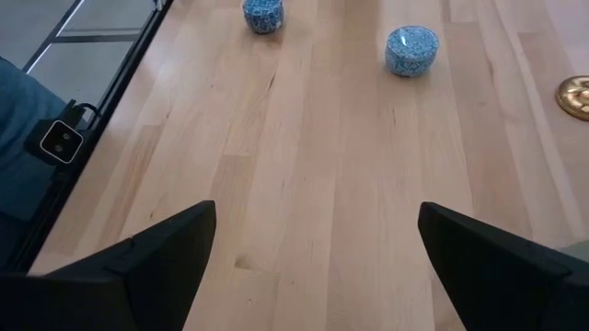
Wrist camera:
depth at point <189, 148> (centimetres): 38.1
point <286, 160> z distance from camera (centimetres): 35.4
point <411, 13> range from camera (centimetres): 45.7
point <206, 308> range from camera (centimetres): 28.3
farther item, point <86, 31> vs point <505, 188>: point <86, 31>
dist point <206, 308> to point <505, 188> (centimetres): 32.2
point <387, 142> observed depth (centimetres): 34.9
